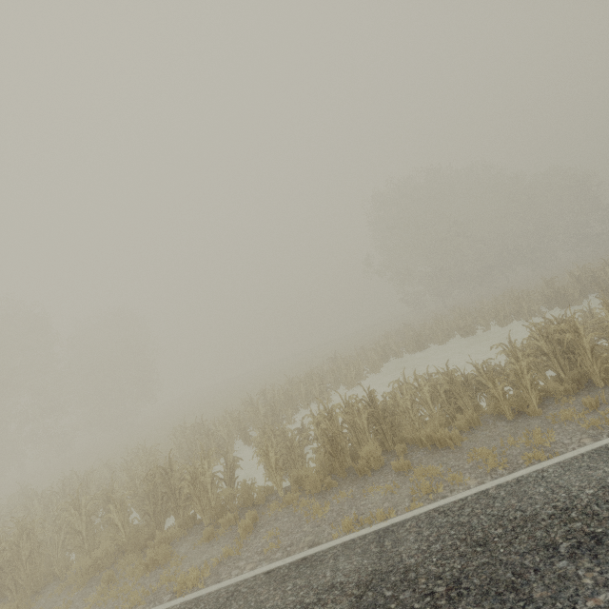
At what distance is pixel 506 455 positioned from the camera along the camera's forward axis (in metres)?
6.45

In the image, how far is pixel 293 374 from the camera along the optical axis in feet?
103

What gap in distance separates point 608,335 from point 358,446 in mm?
7576

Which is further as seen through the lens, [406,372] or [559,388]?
[406,372]

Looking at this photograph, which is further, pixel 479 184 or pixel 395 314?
pixel 395 314

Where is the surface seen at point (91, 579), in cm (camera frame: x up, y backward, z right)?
(-701, -775, -541)

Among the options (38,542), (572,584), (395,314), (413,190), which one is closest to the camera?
(572,584)

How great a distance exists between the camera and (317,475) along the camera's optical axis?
7895 mm

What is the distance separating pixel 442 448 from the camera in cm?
763

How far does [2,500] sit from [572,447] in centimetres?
3395

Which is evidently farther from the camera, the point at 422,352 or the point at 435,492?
the point at 422,352

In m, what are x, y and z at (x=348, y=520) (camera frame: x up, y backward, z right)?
(-4.26, -6.01, 0.87)

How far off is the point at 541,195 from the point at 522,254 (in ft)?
22.9

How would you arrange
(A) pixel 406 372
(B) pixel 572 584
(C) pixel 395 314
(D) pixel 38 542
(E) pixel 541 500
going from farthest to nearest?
1. (C) pixel 395 314
2. (A) pixel 406 372
3. (D) pixel 38 542
4. (E) pixel 541 500
5. (B) pixel 572 584

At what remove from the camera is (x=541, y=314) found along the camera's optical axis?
714 inches

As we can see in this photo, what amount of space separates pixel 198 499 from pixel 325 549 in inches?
176

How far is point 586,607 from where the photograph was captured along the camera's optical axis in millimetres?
3133

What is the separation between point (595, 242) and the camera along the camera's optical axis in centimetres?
3484
